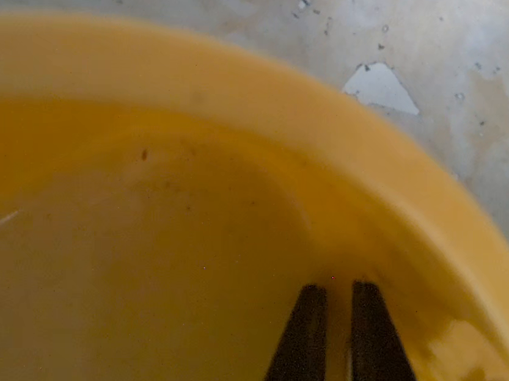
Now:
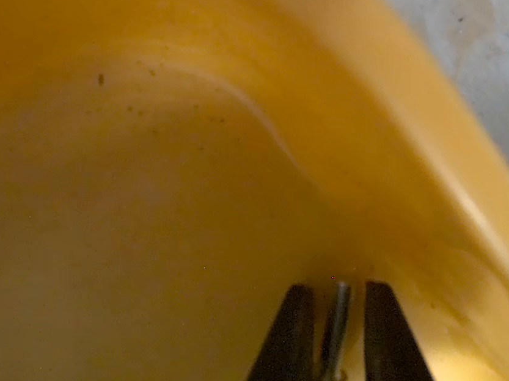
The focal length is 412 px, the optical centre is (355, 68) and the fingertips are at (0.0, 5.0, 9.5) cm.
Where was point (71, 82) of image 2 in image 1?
[114, 158]
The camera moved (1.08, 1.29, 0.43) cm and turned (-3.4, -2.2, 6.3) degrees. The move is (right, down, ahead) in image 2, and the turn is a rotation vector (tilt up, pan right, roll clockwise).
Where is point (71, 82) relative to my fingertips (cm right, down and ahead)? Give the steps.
Same point in image 1: (114, 158)
Lens distortion: small
Corrected for the turn = (114, 158) rotated by (3.4, 2.2, -6.3) degrees = (147, 155)
Disparity in x = 147 - 71 = 76 px
Pixels from centre = 147 - 355 = -208 px
Depth = (focal length * move right - pixels from centre * move ahead) / disparity = (412 * 1.08 - (-208) * 0.43) / 76 = (444.96 - (-89.44)) / 76 = 534.4 / 76 = 7.0 cm
Right of the camera = (x - centre x) * depth / focal length = (71 - 355) * 7.0 / 412 = -4.8 cm
Down from the camera = (y - centre y) * depth / focal length = (82 - 68) * 7.0 / 412 = 0.2 cm
From the fingertips = (right, down, depth) - fingertips = (-4.8, 0.2, 7.0) - (0.0, 5.0, 9.5) = (-4.8, -4.8, -2.5) cm
Is that point where the fingertips would close? no
